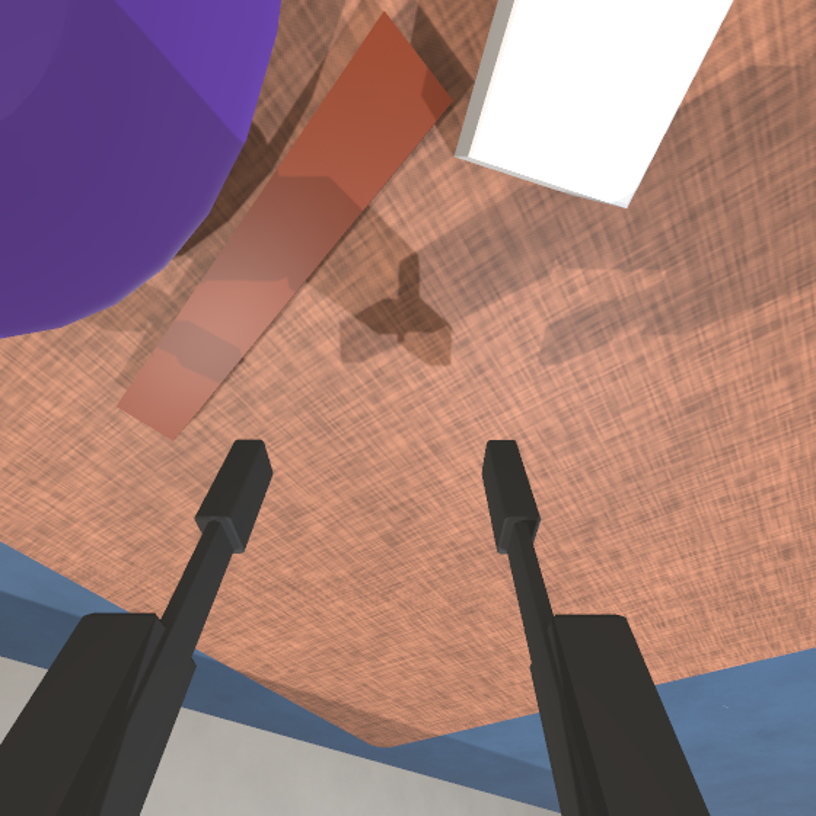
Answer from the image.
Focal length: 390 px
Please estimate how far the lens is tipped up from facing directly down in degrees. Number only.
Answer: 33
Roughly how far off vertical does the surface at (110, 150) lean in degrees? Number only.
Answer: 68
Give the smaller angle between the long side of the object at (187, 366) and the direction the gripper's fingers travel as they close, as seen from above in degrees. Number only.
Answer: 46
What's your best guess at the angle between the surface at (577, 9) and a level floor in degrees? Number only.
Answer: 0
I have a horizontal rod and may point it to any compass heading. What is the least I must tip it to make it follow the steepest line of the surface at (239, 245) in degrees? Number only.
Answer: 0
